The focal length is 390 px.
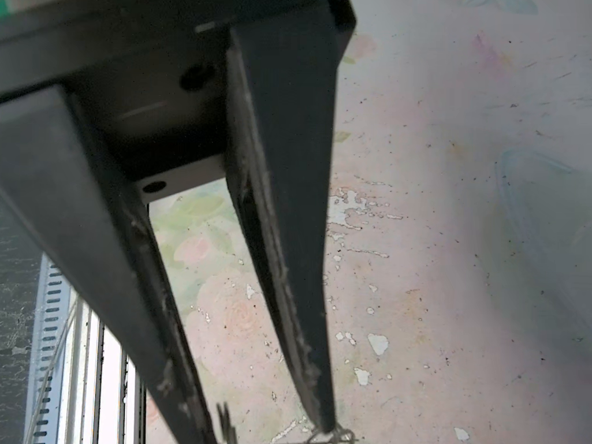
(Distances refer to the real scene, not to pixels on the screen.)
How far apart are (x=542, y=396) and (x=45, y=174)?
43.9cm

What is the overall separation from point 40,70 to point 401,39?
1.879ft

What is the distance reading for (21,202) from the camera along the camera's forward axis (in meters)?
0.06

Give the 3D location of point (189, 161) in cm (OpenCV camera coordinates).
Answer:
(-2.9, -1.5, 10.5)

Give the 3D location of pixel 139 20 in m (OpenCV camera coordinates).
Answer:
(-0.027, -0.032, 0.067)

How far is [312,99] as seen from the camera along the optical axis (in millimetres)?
77

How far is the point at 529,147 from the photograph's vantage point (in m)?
0.49

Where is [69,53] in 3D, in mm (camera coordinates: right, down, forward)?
(-38, -26, 63)

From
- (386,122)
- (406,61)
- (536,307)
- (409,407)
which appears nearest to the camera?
(409,407)

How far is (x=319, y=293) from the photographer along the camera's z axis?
0.265 feet

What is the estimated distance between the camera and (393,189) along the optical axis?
18.74 inches

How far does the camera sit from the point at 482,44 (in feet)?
1.83

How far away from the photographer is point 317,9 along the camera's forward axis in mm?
75

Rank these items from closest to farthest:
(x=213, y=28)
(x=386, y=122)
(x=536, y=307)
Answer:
(x=213, y=28)
(x=536, y=307)
(x=386, y=122)

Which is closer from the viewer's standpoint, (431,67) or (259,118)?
(259,118)

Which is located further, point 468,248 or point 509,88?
point 509,88

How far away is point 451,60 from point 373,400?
40.4 centimetres

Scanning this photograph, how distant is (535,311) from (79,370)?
1.559 ft

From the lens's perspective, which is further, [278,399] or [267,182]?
[278,399]

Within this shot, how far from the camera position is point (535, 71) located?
0.53 meters

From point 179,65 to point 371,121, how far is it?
464 mm

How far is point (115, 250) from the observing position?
0.227 feet

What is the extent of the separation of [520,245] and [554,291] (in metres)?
0.05
